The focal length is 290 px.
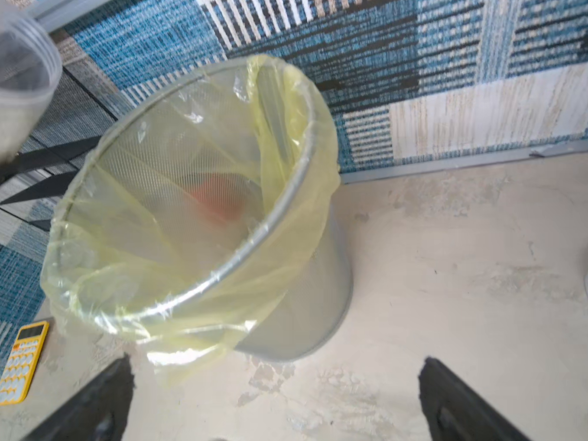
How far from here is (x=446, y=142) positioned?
485mm

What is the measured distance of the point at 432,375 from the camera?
93 mm

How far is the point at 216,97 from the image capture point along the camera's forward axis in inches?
13.03

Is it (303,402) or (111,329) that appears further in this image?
(303,402)

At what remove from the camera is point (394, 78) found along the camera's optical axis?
41.5cm

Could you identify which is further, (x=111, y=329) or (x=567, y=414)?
(x=567, y=414)

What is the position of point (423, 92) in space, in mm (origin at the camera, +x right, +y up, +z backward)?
(184, 172, -427)

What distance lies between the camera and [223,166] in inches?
16.01

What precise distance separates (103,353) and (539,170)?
0.76 metres

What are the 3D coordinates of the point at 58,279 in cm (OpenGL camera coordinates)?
(-17.9, -4.2, -21.2)

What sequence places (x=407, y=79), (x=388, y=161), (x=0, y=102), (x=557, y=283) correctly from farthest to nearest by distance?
(x=388, y=161), (x=407, y=79), (x=557, y=283), (x=0, y=102)

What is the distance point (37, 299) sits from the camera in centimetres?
71.3

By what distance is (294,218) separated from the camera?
0.648ft

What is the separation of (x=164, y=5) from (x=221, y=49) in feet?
0.28

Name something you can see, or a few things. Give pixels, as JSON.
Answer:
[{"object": "thin yellow bag", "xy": [284, 104]}]

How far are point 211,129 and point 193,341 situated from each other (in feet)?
0.81

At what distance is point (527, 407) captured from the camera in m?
0.32

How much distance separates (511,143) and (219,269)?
0.50 meters
